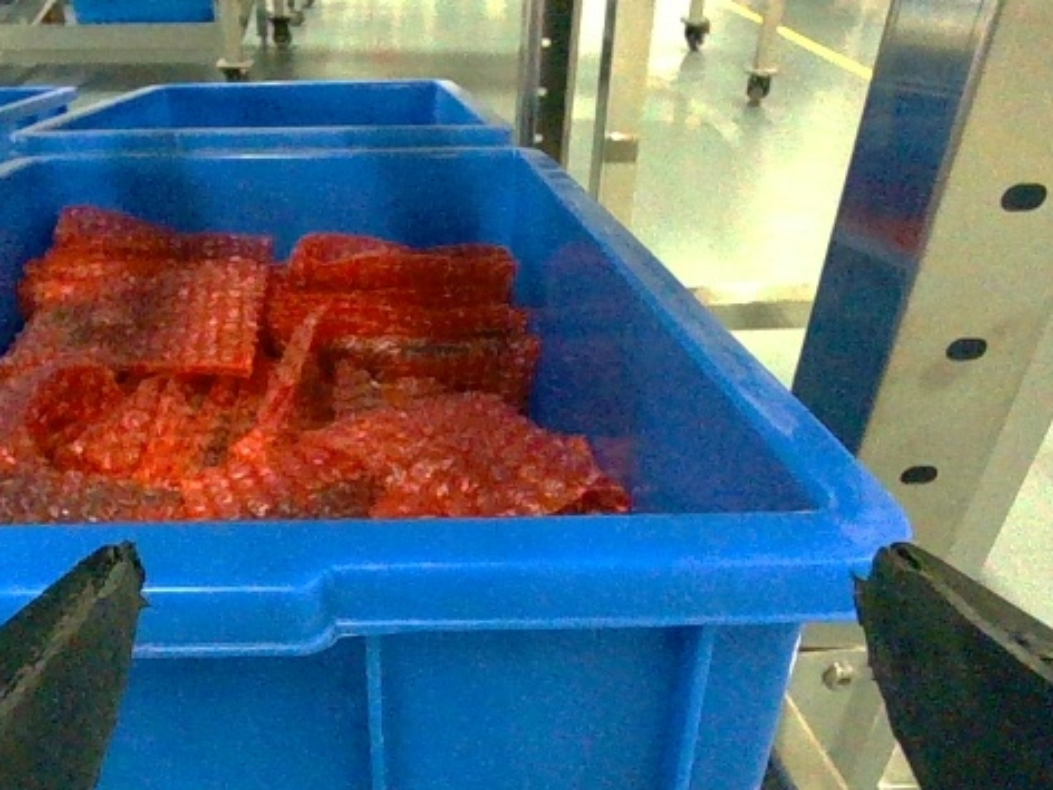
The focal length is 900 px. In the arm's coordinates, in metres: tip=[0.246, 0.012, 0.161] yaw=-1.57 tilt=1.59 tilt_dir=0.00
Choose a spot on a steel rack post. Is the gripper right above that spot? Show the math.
Steel rack post: pixel (980, 259)
Where the gripper would land: below the picture
Gap right in the picture ≈ 0.154 m
Gap up in the picture ≈ 0.168 m
Picture right, in the arm's axes = (cos(yaw), sin(yaw)) = (cos(-1.57), sin(-1.57)) = (0.001, -1.000)
Picture up, in the arm's axes = (-sin(yaw), cos(yaw)) = (1.000, 0.001)
Move = gap right × picture right + gap up × picture up = 0.154 × (0.001, -1.000) + 0.168 × (1.000, 0.001) = (0.168, -0.154) m
New position = tip + move = (0.246, 0.012) + (0.168, -0.154) = (0.414, -0.142) m
Length of the move = √(0.168² + (-0.154)²) = 0.228 m
Lined up (within 0.02 m)? 0.228 ≥ 0.02, so no
